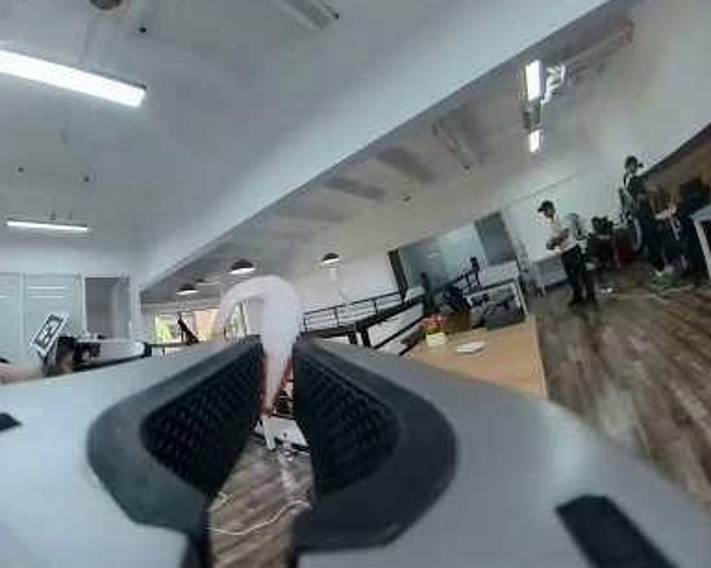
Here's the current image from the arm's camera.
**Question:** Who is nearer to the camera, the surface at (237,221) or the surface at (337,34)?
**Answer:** surface at (337,34)

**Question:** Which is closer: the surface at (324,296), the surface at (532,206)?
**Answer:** surface at (532,206)

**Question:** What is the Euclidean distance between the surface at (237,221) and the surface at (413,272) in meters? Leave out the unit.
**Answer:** 7.4

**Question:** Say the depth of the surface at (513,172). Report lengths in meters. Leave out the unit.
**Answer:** 6.3

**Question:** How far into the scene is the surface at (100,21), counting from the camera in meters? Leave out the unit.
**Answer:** 1.0

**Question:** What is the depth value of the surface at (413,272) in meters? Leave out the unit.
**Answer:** 9.3

